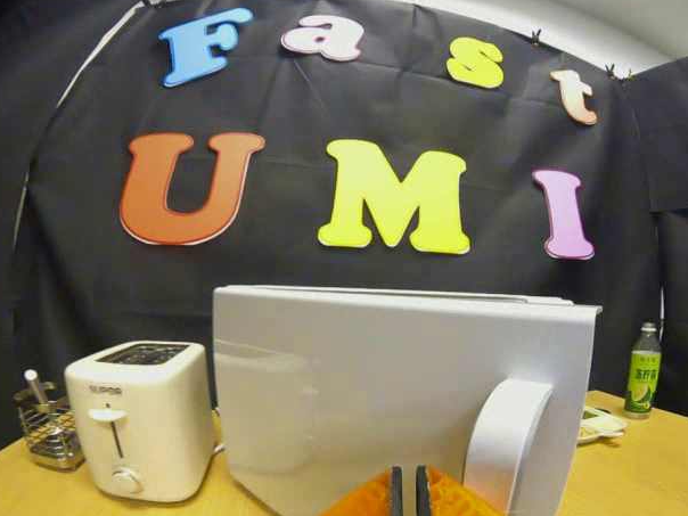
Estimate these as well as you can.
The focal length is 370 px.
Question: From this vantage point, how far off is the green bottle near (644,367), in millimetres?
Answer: Roughly 453 millimetres from the viewpoint.

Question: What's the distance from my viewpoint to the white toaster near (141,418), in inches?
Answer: Its depth is about 10.4 inches.

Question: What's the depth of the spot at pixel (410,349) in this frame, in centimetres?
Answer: I'd say 16.2 centimetres.

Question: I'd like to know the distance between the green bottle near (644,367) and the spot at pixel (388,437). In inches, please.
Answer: Approximately 23.3 inches.

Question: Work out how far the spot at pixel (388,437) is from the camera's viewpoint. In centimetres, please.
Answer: It's 16.2 centimetres away.

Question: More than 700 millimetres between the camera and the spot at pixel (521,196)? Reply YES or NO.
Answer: YES.

